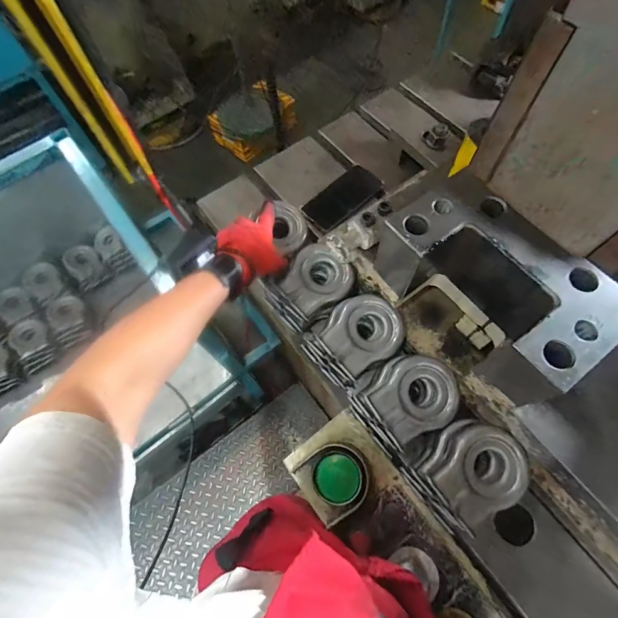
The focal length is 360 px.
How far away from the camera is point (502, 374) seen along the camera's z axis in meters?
0.486

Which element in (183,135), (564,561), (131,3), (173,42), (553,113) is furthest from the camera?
(183,135)

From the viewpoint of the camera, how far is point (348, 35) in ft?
7.781

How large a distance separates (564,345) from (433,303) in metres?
0.256

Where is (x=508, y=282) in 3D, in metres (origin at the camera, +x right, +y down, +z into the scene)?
(0.251, -0.033, 0.451)

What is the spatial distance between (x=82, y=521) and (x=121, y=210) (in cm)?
69.8

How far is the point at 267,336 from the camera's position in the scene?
3.361 ft

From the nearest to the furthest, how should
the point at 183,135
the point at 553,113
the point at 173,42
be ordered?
the point at 553,113 → the point at 173,42 → the point at 183,135

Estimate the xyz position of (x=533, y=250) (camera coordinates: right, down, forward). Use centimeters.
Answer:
(23.7, -6.2, 37.8)

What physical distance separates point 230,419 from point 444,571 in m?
1.062

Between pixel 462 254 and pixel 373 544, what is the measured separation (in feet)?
1.347

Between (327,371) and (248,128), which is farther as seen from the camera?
(248,128)

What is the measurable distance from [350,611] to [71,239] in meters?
1.215

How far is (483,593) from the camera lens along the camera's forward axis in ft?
1.506

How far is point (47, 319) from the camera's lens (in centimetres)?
102.5

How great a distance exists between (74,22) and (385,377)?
6.751ft

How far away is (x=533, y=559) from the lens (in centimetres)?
46.2

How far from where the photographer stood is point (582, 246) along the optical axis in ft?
0.740

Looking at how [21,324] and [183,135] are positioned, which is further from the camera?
[183,135]

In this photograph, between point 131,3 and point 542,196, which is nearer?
point 542,196

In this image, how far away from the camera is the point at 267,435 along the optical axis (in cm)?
124.0

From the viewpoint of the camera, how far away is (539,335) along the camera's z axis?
33.8 centimetres

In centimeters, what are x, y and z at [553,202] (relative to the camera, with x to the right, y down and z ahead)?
(15.4, -6.7, 22.5)
